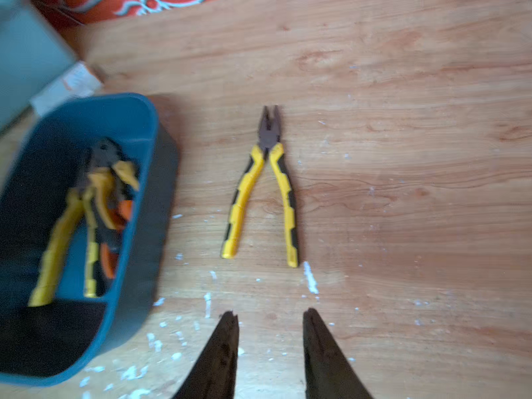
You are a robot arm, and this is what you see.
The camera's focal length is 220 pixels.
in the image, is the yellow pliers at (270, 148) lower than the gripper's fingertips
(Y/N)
N
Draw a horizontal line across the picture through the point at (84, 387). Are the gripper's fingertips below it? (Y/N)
N
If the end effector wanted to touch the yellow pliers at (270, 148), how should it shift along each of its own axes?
left by 0.1 centimetres, up by 2.1 centimetres, forward by 17.9 centimetres
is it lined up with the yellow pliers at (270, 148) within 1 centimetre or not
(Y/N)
N
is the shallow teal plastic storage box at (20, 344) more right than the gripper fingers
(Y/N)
N
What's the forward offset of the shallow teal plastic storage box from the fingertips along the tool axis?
6.3 centimetres
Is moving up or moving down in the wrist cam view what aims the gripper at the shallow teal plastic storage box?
down
